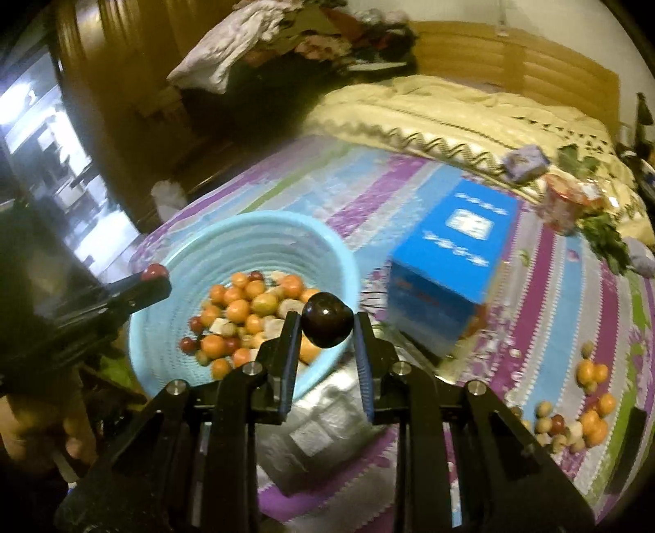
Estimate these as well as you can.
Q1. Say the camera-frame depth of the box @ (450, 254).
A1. 18.4 centimetres

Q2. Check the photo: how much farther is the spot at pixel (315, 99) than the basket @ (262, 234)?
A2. 68.7 centimetres

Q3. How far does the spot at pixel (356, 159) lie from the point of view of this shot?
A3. 71.9 centimetres

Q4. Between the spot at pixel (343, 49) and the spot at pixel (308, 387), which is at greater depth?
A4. The spot at pixel (343, 49)

